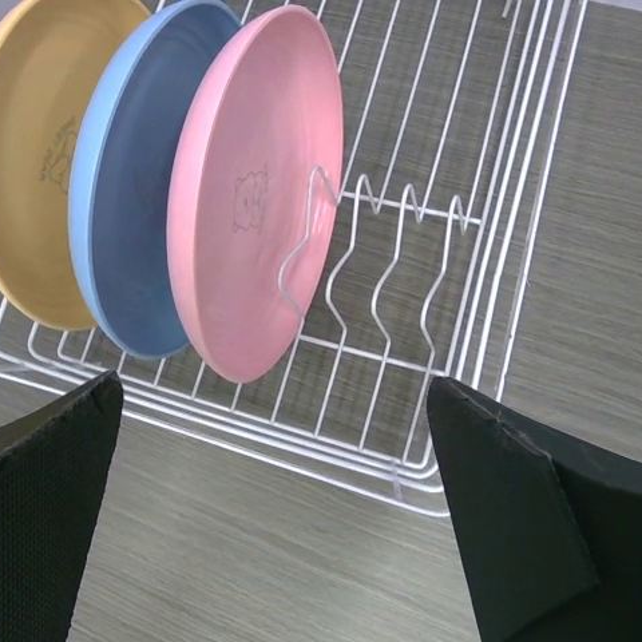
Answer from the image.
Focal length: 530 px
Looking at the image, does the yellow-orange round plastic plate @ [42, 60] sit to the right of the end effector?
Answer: no
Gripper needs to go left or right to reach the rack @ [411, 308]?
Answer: right
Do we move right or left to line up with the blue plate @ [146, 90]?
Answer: left
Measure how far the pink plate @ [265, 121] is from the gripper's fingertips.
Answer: about 196 millimeters
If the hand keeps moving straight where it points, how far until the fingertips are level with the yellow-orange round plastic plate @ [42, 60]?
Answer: about 194 millimeters
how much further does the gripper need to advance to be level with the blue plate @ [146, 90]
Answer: about 187 millimeters
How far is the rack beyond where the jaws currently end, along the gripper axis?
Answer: about 168 millimeters
